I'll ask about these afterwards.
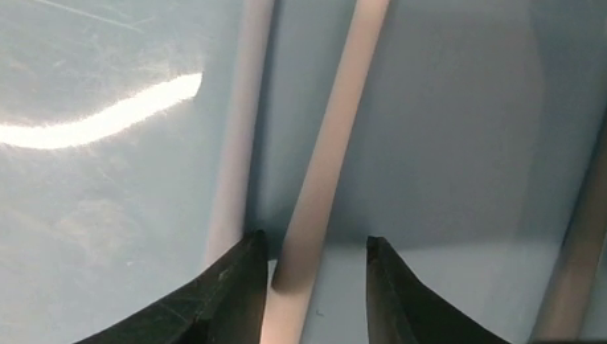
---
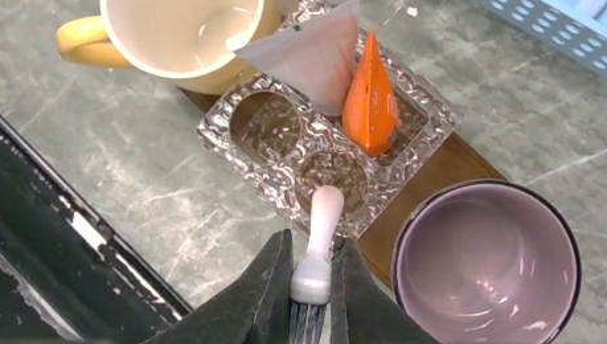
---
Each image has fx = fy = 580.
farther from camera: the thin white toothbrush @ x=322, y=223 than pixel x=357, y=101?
no
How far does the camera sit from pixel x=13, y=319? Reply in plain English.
From where the picture was taken, pixel x=13, y=319 is about 0.420 metres away.
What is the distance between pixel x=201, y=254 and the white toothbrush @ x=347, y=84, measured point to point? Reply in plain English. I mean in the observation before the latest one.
In the real scene, pixel x=201, y=254 and the white toothbrush @ x=347, y=84 are separated by 0.059 metres, point to point.
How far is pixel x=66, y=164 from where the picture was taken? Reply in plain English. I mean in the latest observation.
In camera coordinates, pixel x=66, y=164 has a depth of 0.424 metres.
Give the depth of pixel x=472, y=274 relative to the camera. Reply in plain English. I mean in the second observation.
The distance between the lens and pixel x=472, y=274 is 0.349 metres.
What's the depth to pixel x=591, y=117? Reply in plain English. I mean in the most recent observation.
Pixel x=591, y=117 has a depth from the camera of 0.371 metres.
